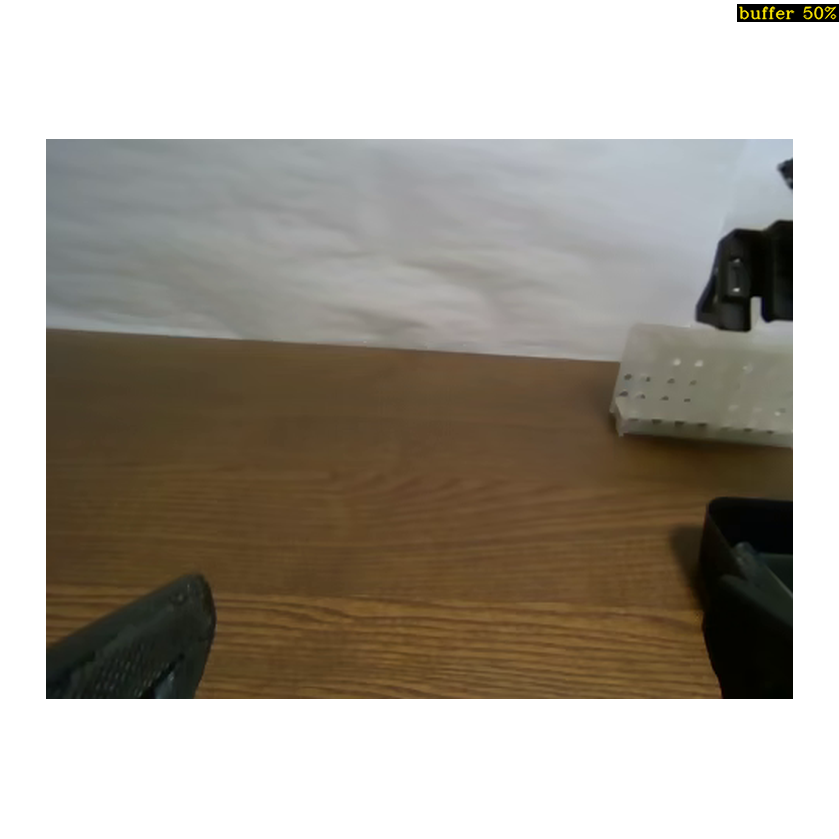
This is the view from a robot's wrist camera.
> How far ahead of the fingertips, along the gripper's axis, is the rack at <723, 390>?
about 0.357 m
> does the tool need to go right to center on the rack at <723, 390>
yes
